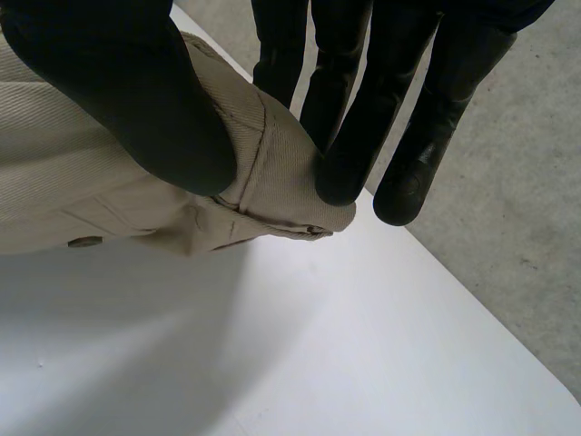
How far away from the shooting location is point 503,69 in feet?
1.866

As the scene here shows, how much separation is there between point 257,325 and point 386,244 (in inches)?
13.38

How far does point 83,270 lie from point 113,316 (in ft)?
0.134

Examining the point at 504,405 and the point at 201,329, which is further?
the point at 504,405

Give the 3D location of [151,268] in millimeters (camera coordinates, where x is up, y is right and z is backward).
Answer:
(-43, -108, -285)

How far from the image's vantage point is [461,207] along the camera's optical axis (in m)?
0.642

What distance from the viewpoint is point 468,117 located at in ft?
1.990

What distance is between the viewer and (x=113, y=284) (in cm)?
25.6

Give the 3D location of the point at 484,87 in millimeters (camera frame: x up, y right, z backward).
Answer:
(211, 326, -587)

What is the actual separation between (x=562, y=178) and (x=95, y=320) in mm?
659

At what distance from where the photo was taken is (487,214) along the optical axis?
622 mm

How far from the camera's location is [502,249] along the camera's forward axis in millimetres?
622

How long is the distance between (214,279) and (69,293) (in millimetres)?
114

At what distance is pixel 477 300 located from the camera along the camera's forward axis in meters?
0.657

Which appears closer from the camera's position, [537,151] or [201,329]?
[201,329]

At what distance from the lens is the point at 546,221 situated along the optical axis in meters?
0.580

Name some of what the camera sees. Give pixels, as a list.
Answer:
- rolled waistband [264, 173]
